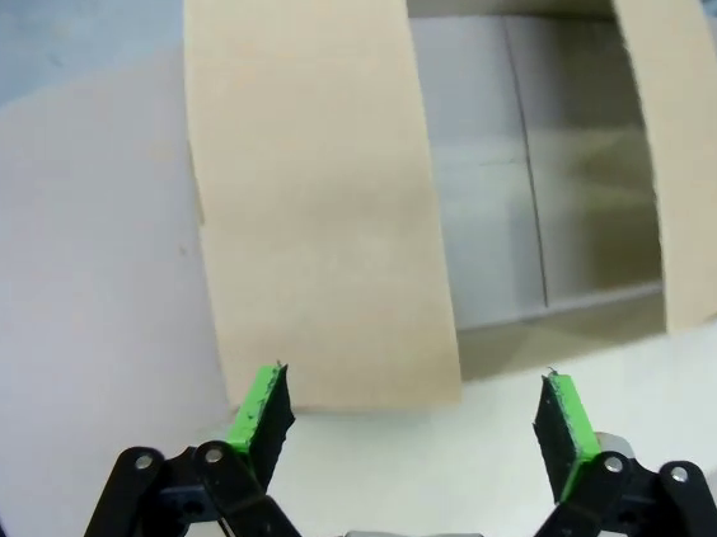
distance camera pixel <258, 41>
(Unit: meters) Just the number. 0.222
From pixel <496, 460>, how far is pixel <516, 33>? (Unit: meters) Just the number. 0.331
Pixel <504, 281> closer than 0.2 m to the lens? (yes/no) No.
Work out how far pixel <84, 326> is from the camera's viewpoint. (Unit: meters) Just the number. 0.345
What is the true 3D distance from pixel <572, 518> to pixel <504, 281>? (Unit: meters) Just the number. 0.279
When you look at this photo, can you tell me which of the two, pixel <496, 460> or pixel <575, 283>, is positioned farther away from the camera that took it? pixel <575, 283>
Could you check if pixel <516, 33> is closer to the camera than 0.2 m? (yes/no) No.
